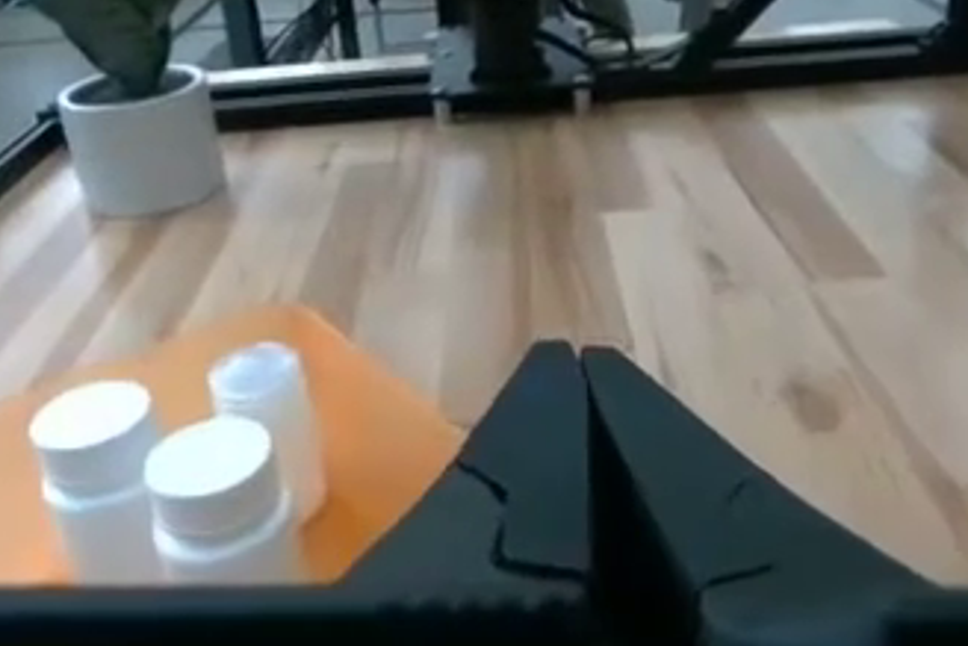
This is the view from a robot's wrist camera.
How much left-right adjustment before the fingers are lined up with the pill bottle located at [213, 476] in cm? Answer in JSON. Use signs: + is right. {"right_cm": -8.5}
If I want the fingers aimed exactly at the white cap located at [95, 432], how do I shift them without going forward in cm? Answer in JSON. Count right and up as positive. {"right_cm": -12.5, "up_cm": -8.9}
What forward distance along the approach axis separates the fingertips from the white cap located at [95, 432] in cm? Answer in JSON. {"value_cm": 13.7}
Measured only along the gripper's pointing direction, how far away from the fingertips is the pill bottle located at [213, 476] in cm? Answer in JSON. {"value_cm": 11.4}
